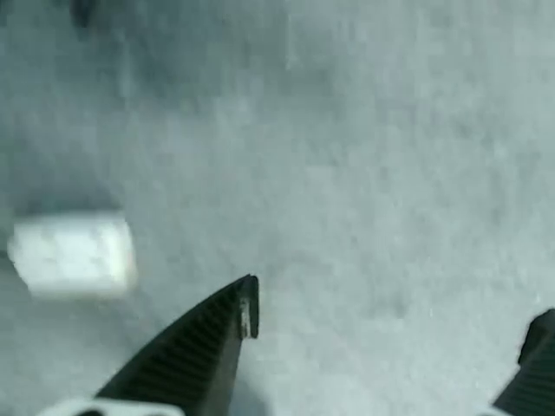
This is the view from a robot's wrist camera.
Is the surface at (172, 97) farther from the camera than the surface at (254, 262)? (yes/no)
No

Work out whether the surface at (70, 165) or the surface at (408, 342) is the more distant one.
The surface at (408, 342)

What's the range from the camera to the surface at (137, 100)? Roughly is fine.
0.18 m

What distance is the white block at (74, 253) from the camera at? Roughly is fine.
0.19 m

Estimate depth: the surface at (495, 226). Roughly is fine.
0.21 m

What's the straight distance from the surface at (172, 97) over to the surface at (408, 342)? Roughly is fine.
0.19 m

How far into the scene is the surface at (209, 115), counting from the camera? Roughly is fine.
0.19 m

